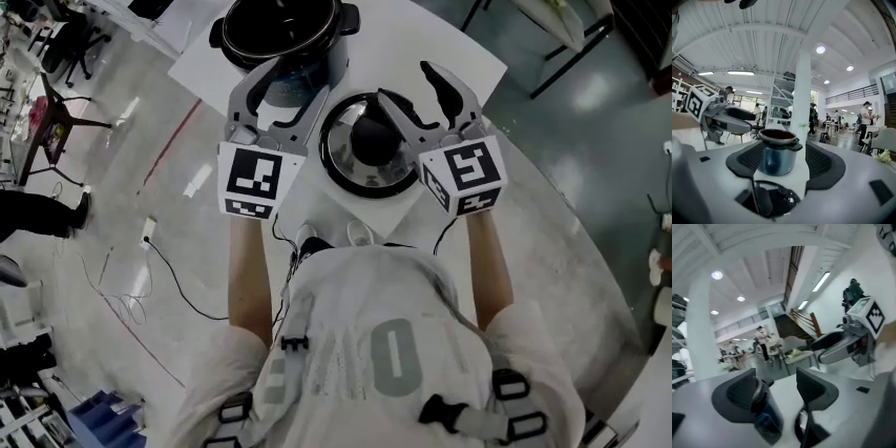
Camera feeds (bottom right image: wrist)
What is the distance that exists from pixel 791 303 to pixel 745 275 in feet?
13.056

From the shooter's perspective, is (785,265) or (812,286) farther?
(785,265)

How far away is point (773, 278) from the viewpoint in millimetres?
5482

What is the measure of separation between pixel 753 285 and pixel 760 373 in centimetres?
674.1

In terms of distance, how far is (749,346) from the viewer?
6.312m

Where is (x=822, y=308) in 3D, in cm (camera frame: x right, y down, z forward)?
(205.7, -141.3, 360.8)

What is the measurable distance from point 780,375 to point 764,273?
6665 millimetres

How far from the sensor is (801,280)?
223.7cm

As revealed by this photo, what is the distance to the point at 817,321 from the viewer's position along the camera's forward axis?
2.649m

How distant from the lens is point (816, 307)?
157.30 inches

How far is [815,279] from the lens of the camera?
8.419ft

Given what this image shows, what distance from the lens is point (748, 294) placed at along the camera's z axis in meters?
5.945

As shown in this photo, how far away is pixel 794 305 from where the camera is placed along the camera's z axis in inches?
176.73

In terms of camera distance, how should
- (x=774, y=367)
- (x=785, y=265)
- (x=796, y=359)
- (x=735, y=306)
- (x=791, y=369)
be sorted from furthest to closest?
(x=735, y=306), (x=785, y=265), (x=774, y=367), (x=791, y=369), (x=796, y=359)

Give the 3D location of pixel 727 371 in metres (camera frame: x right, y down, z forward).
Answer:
(-0.437, 0.288, 0.456)

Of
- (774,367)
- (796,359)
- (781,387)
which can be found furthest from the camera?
(774,367)

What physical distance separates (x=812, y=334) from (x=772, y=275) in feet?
18.886

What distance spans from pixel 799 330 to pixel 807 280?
7.773 feet

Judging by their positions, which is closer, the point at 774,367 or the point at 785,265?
the point at 774,367

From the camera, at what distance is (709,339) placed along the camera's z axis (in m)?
0.636

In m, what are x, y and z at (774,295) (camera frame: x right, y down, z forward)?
(-0.794, -3.858, 6.356)

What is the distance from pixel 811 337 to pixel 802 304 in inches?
88.68

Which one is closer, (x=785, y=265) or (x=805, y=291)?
(x=805, y=291)
